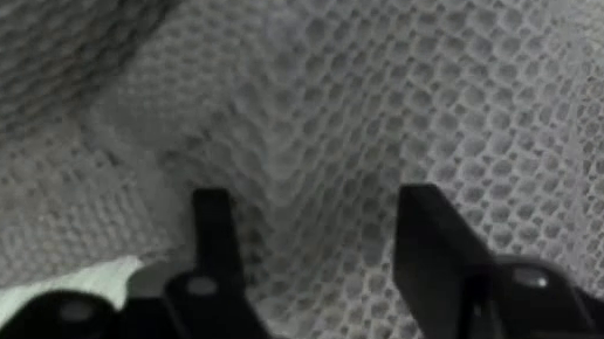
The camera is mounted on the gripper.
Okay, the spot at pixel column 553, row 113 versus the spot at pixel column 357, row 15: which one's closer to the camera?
spot at pixel column 357, row 15
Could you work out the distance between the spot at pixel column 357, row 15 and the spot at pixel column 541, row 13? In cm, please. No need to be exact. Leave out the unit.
4
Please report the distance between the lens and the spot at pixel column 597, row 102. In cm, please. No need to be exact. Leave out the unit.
25
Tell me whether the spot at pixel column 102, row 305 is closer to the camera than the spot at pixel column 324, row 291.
yes
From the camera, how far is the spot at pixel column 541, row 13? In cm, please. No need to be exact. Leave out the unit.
17
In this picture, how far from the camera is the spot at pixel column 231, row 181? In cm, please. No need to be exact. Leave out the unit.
16
